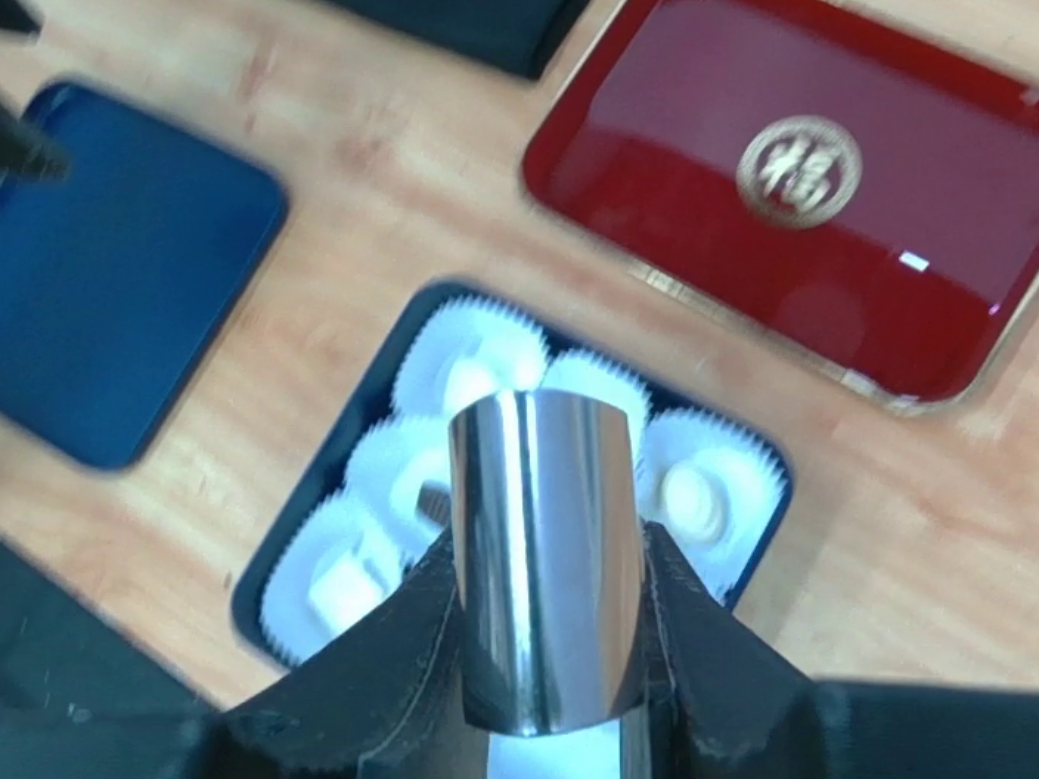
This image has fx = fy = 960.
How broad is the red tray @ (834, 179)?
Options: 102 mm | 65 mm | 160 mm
160 mm
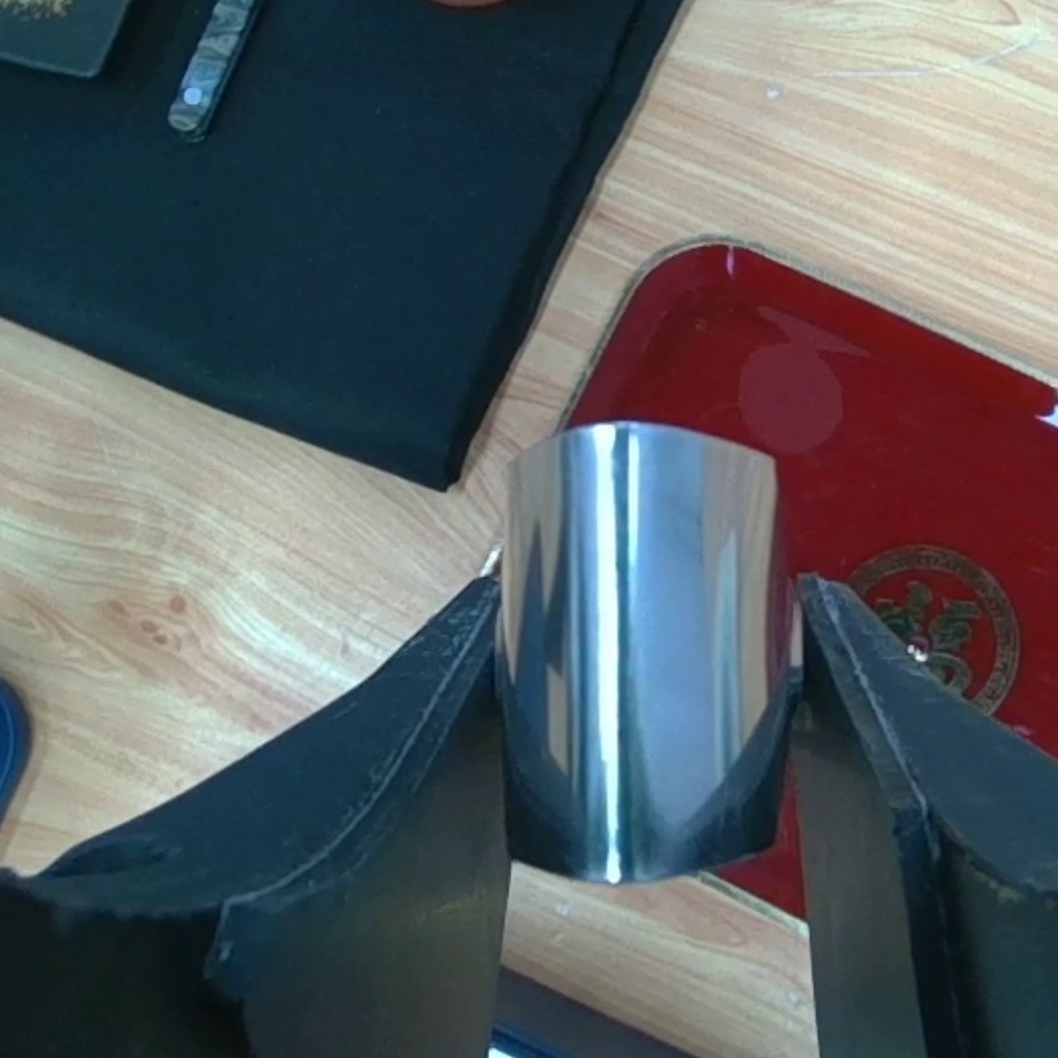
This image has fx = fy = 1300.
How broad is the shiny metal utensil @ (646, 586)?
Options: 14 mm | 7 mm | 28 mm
28 mm
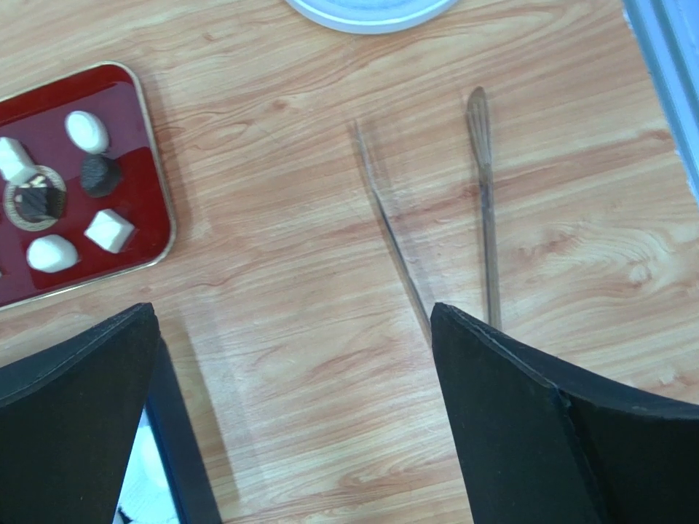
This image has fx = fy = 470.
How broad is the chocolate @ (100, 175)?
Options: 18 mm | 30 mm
30 mm
